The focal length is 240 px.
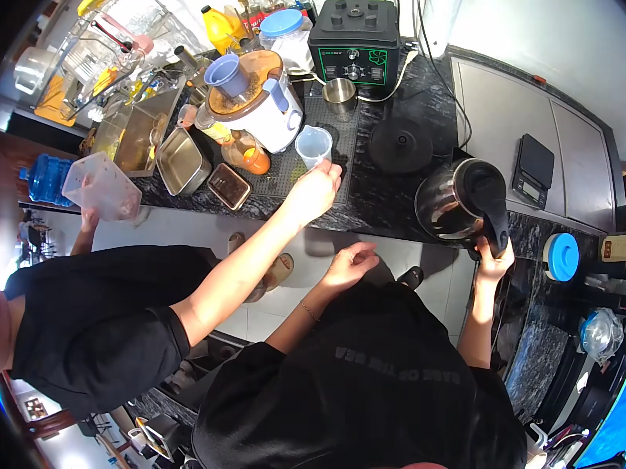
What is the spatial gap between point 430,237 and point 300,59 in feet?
1.892

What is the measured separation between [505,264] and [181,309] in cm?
54.1

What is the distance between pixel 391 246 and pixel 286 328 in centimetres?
106.0

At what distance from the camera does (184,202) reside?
66.6 cm

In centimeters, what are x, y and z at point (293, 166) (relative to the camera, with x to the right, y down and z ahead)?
(-4.9, -17.0, 58.6)

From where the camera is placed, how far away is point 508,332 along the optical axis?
72.2 centimetres

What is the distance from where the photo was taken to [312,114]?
58.1 centimetres

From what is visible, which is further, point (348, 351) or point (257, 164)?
point (257, 164)

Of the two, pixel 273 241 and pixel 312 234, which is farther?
pixel 312 234

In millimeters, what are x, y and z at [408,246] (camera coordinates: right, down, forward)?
(543, 66, 1301)

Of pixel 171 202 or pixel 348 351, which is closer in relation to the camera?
pixel 348 351

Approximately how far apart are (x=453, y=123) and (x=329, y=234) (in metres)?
1.031

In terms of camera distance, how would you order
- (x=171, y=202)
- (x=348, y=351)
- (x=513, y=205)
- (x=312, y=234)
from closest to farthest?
(x=348, y=351), (x=513, y=205), (x=171, y=202), (x=312, y=234)

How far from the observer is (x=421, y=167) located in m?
0.513

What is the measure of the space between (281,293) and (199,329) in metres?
1.165

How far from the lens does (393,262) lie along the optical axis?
4.371 feet

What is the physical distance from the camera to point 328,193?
0.399m

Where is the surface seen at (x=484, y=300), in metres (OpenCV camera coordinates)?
(0.303, 0.117, 0.335)

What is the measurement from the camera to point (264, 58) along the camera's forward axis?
392 millimetres

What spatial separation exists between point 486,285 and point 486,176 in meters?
0.193

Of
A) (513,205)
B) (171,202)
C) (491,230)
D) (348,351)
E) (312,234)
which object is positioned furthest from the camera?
(312,234)

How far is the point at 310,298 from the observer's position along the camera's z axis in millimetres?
390

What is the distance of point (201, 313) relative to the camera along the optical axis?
12.57 inches
